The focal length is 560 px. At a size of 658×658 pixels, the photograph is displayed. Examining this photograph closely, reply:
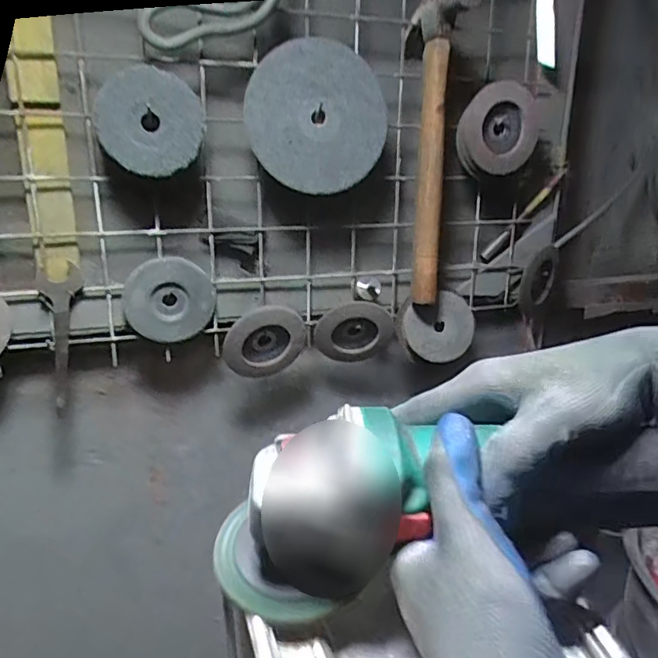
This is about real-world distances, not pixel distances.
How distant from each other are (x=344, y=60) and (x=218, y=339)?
32.0 centimetres

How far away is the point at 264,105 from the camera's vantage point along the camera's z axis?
0.547 metres

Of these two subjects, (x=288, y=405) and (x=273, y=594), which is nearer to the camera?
(x=273, y=594)

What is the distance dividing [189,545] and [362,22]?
2.111 ft

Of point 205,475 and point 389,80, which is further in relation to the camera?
point 205,475

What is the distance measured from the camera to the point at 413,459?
0.307 metres

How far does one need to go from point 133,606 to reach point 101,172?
53.9 centimetres

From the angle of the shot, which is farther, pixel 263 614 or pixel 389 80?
pixel 389 80

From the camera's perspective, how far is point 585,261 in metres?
0.870

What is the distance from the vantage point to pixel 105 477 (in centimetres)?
66.7

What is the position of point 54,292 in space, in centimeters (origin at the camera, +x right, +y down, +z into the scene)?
(-27.0, -3.6, 54.8)

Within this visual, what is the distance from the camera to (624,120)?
808 millimetres

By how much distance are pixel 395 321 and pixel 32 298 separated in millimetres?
391

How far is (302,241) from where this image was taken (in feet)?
2.044

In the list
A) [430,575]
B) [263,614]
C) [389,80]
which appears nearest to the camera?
[430,575]

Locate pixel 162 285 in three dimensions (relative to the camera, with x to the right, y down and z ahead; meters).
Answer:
(-0.173, -0.045, 0.580)

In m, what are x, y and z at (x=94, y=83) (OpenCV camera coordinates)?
(-0.218, -0.228, 0.519)

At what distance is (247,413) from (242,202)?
0.887 feet

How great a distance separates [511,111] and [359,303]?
0.267 metres

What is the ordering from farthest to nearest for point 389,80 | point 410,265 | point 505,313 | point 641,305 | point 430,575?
1. point 641,305
2. point 505,313
3. point 410,265
4. point 389,80
5. point 430,575

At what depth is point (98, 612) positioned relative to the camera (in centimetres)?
71.1

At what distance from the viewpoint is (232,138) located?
1.839 ft

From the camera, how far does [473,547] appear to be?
0.253m
